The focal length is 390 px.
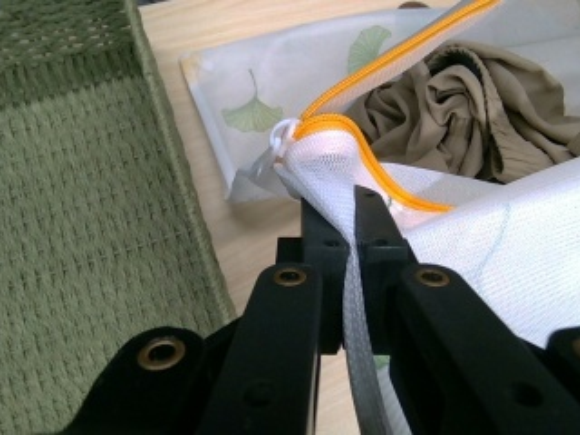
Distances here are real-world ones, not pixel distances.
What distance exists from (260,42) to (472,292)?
37.3 centimetres

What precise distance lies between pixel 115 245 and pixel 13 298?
85 millimetres

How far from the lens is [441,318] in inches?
2.50

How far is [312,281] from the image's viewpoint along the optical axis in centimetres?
7.6

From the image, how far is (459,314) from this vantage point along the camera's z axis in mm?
64

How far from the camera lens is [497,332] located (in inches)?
2.35

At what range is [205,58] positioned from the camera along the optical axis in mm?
379

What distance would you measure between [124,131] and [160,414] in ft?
1.141

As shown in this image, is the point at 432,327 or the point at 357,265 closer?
the point at 432,327

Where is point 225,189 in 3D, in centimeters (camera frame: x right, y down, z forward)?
(-5.7, -2.5, 35.7)

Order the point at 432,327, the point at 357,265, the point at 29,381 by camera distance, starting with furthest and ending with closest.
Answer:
the point at 29,381 → the point at 357,265 → the point at 432,327

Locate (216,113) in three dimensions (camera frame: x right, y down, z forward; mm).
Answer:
(-68, -97, 370)

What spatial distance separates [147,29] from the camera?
380 mm

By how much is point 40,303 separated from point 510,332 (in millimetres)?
357

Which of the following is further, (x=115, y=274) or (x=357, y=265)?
(x=115, y=274)

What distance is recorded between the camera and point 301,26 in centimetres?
39.4

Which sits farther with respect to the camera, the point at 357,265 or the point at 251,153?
the point at 251,153

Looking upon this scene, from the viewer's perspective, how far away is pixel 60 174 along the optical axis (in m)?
0.345

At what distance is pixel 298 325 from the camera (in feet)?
0.210

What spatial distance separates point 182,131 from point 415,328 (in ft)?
1.100

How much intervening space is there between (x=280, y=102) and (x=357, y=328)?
32.4 centimetres

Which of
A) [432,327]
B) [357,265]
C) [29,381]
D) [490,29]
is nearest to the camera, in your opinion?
[432,327]

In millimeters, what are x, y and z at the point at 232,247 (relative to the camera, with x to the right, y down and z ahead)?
(-49, 26, 347)
